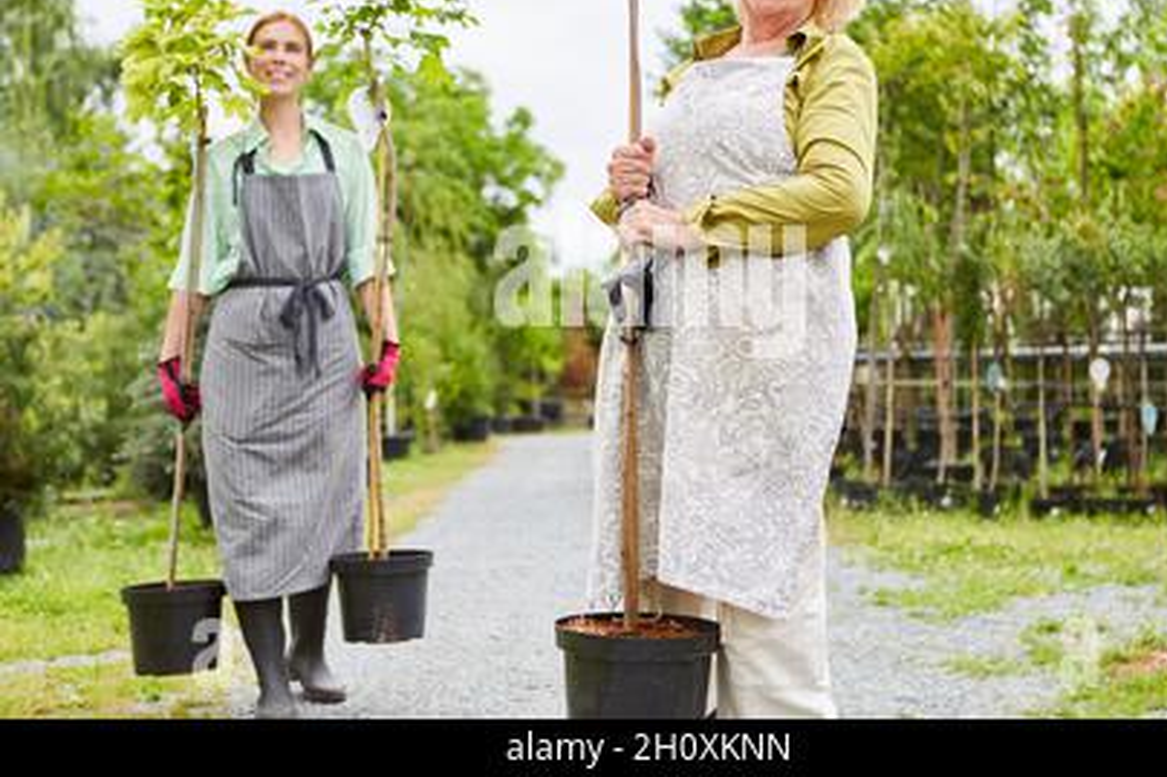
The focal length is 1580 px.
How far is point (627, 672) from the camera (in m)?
2.109
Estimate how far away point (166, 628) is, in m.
3.379
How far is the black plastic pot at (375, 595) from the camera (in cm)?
346.9
